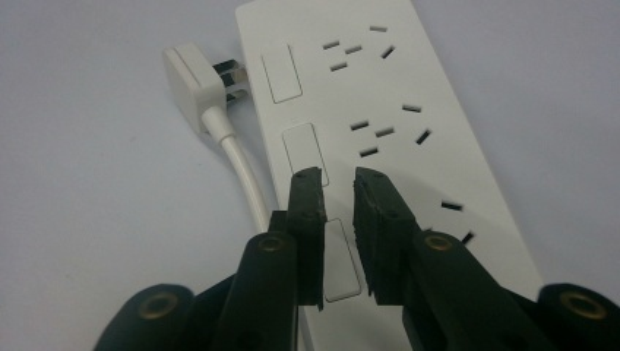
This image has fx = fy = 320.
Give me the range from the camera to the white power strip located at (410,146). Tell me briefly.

Depth: 13.0 centimeters.

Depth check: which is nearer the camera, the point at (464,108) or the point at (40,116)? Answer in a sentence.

The point at (464,108) is nearer.

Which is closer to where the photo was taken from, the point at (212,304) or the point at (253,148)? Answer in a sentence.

The point at (212,304) is the nearer one.

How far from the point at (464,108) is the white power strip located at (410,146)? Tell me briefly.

Approximately 4.9 centimeters.

